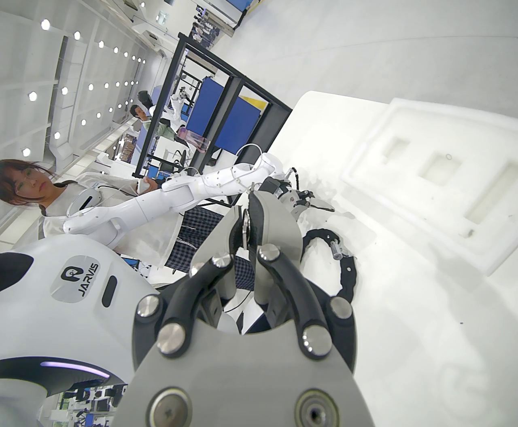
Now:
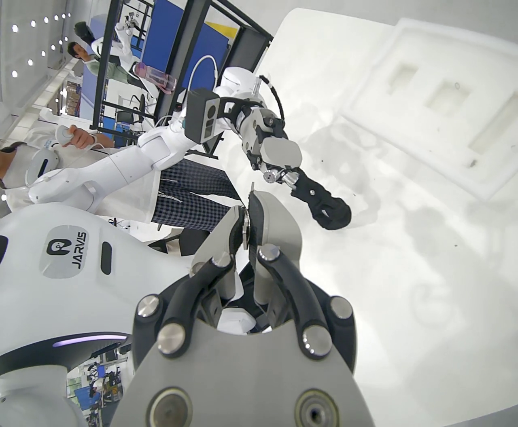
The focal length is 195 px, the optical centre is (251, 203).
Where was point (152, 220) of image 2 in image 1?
[166, 263]
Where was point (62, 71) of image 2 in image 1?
[123, 125]
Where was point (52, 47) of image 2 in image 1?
[119, 105]
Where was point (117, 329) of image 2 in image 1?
[101, 365]
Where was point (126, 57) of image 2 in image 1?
[176, 121]
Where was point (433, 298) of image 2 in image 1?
[438, 384]
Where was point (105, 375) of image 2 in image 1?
[93, 426]
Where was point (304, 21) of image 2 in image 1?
[316, 101]
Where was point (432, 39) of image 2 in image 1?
[422, 116]
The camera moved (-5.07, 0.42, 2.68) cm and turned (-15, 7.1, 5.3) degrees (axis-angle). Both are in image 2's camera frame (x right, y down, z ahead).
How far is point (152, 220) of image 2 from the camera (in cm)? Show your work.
Match in image 1: (166, 263)
Lens distortion: small
Corrected for the turn = (166, 263) rotated by (15, -7.1, -5.3) degrees = (144, 221)
Shift in x = 144 - 152 = -8 px, too small to triangulate
Estimated depth ~ 93.4 cm
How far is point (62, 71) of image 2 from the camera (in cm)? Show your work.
Match in image 1: (123, 125)
Lens distortion: too large to triangulate
Estimated depth ~ 440.9 cm
